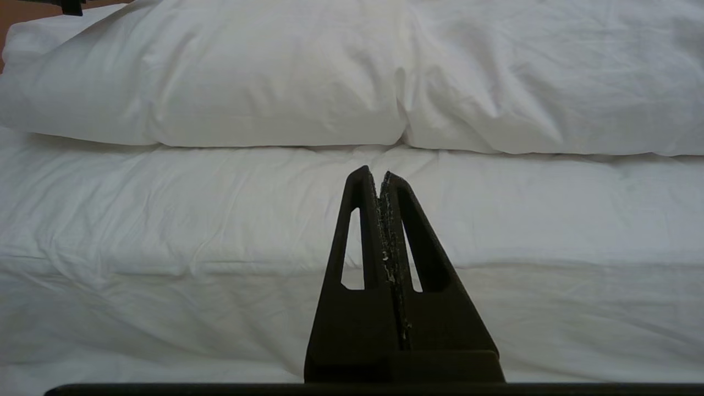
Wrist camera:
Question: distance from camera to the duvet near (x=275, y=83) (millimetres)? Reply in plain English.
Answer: Around 385 mm.

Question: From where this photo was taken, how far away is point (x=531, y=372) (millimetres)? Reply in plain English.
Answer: Estimated at 443 mm.

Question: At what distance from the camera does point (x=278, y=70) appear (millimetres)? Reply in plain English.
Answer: Roughly 382 mm.

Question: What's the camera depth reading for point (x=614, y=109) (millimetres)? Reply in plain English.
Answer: Looks like 369 mm.

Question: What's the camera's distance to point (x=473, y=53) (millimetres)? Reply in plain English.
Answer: The depth is 368 mm.

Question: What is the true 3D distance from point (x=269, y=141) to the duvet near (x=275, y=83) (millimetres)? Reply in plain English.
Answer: About 76 mm apart.

